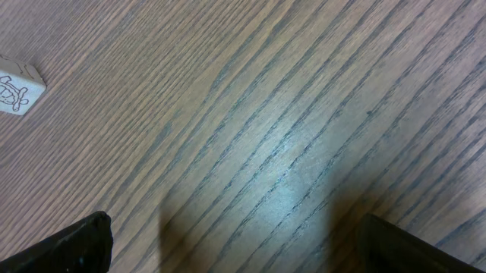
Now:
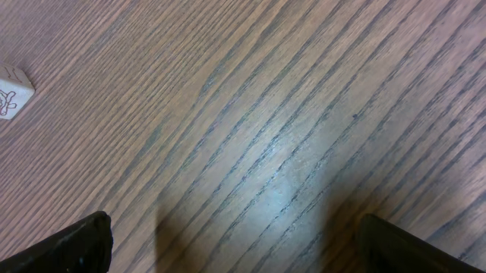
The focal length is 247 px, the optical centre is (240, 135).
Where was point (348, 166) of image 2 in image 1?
[361, 163]
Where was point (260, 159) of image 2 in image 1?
[272, 156]
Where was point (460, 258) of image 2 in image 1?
[478, 258]
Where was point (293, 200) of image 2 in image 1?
[305, 197]
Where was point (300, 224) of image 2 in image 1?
[312, 221]
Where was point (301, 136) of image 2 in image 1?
[313, 132]
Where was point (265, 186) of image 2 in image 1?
[277, 183]
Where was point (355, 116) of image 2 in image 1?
[369, 113]
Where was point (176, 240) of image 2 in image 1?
[187, 236]
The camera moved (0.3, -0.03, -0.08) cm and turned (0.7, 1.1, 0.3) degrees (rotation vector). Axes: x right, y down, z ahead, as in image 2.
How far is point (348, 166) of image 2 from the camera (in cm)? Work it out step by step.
Same point in image 1: (361, 163)
Lens distortion: small
With the camera's turn undone = (361, 163) rotated by (-0.7, -1.1, -0.3) degrees = (355, 165)
Parallax in x = 355 − 348 = 7 px, too small to triangulate
Estimated depth ≈ 10.2 cm
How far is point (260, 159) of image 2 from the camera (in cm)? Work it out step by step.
Same point in image 1: (272, 156)
Lens distortion: small
With the camera's turn undone = (272, 156) rotated by (-0.7, -1.1, -0.3) degrees = (267, 159)
Parallax in x = 267 − 260 = 7 px, too small to triangulate
Estimated depth ≈ 11.4 cm
